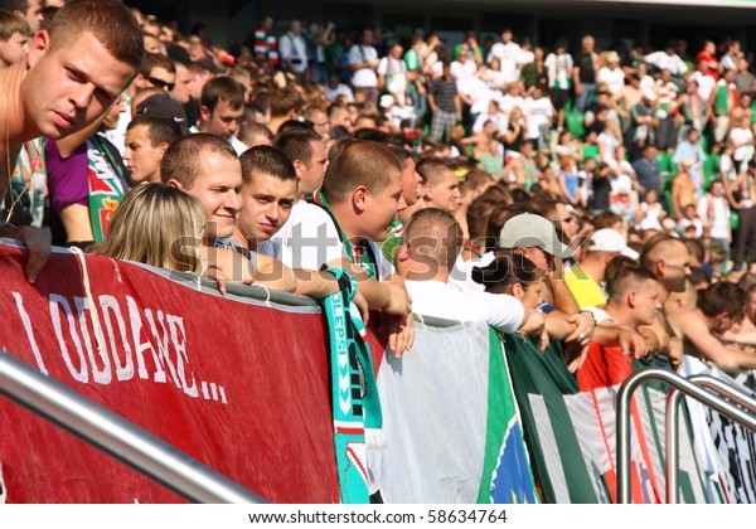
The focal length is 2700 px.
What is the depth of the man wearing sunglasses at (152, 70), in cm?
1690.6
